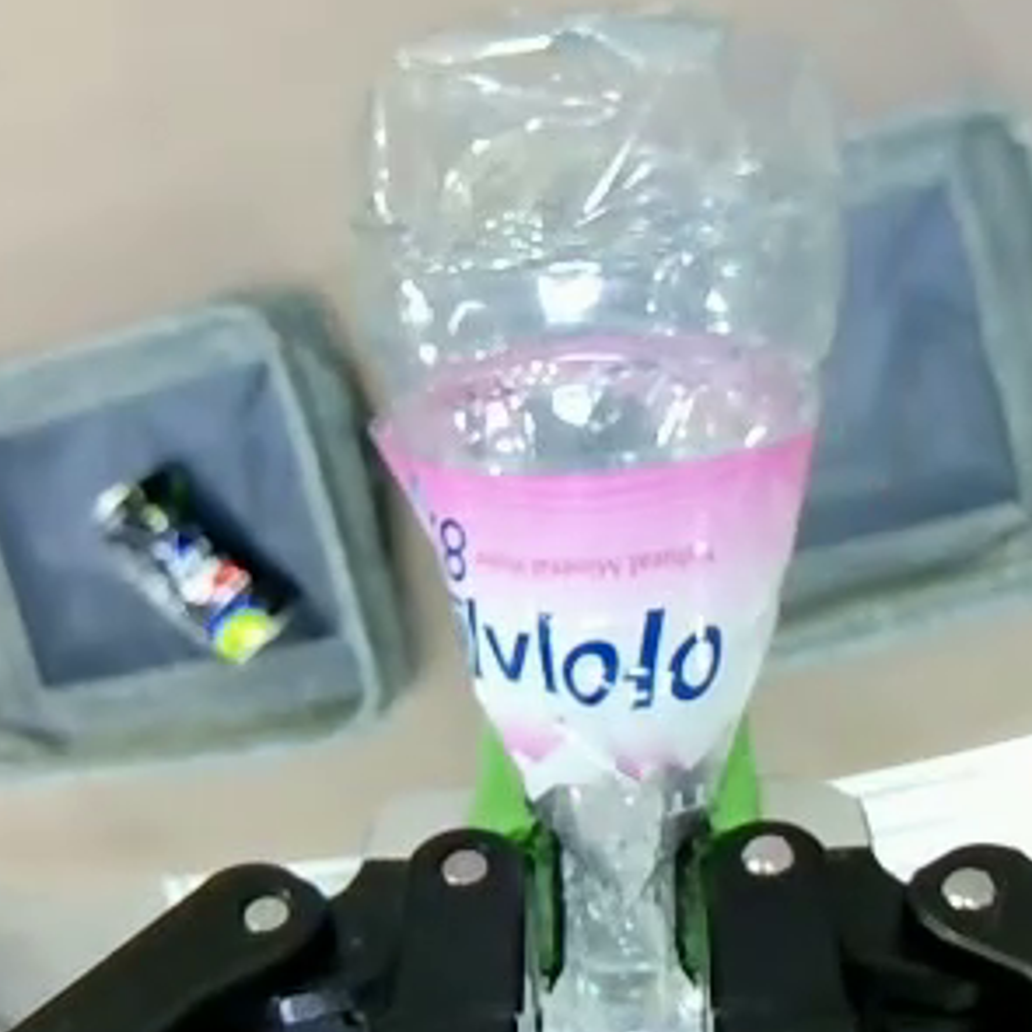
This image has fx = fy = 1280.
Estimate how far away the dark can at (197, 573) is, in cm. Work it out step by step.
Actual span ~ 10.9 cm
Endpoints: (122, 486), (260, 645)
Span in the image = sqrt((260 - 122)**2 + (645 - 486)**2) = 211 px
Depth = focal length * actual span / span in the image = 1280 * 10.9 / 211 = 66.1 cm
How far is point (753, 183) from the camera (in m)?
0.10
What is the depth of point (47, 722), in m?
0.72
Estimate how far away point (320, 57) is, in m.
0.64
